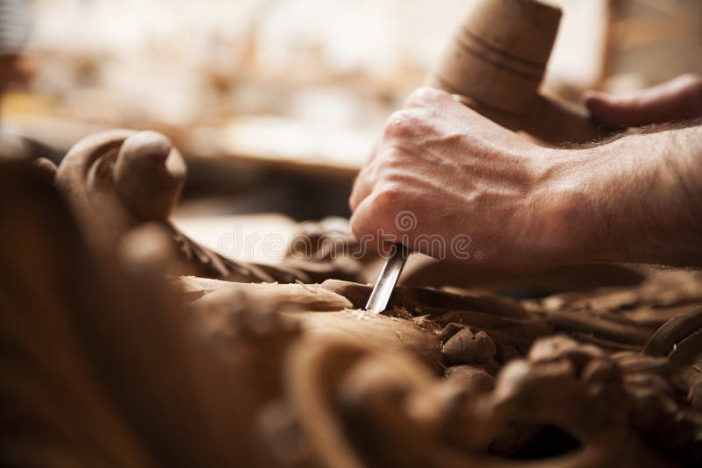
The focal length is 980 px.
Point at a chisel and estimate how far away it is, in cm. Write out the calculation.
Position in the image: (387, 279)
Endpoints: (372, 311), (403, 244)
Apparent span = sqrt((403 - 372)**2 + (311 - 244)**2) = 74 px
True span ~ 3.9 cm
Depth = focal length * true span / apparent span = 980 * 3.9 / 74 = 51.6 cm
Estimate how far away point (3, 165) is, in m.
0.333
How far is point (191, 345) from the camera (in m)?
0.341
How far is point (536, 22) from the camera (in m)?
0.599
